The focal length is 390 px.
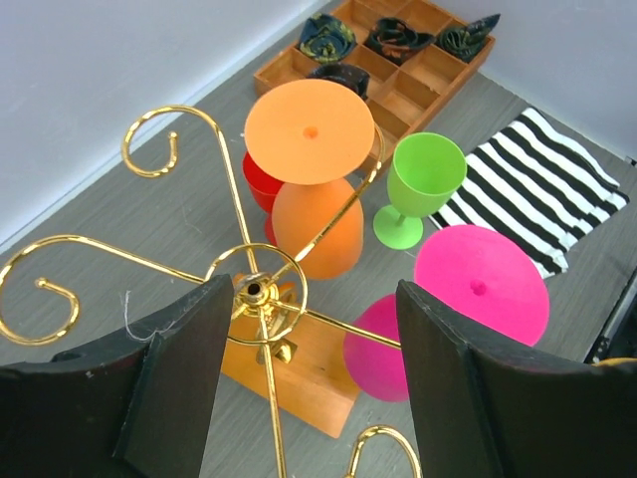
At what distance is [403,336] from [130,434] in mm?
89

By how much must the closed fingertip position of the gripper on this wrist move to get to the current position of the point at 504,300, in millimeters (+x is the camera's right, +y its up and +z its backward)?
(102, -15, -58)

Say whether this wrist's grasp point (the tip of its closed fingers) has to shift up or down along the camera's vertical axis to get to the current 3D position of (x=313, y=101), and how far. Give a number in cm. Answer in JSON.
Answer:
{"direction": "up", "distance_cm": 10.2}

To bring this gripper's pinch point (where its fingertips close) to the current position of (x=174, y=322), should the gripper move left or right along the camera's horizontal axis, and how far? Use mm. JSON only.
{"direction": "left", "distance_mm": 34}

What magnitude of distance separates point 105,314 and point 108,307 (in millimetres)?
10

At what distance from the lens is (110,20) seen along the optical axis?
49.0cm

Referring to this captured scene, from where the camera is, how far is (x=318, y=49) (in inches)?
26.11

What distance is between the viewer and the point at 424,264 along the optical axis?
20.7 cm

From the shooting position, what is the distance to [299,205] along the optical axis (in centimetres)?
29.3

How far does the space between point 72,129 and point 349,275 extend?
44.1 cm

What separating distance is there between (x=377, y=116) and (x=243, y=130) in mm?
221

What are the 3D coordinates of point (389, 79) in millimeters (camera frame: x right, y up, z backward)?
(117, 266, -640)

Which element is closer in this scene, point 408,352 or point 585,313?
point 408,352

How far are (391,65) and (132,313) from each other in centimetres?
55.3

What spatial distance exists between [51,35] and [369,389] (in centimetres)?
52.1

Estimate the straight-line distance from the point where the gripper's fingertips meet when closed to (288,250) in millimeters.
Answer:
185

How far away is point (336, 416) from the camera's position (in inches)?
18.15

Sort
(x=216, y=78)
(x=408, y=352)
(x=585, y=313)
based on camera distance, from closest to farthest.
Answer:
(x=408, y=352) → (x=585, y=313) → (x=216, y=78)

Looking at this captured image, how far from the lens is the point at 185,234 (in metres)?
0.567

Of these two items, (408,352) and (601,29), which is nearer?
(408,352)

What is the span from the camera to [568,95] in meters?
0.680

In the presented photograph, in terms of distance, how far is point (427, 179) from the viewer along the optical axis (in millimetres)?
494

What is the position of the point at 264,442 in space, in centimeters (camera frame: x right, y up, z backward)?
(-6.5, -24.2, -46.6)

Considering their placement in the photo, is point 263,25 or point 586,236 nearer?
point 586,236

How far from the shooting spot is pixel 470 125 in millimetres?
663

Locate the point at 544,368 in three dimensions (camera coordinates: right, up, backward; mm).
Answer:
(36, -20, -61)

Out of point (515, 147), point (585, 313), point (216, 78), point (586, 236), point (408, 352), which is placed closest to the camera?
point (408, 352)
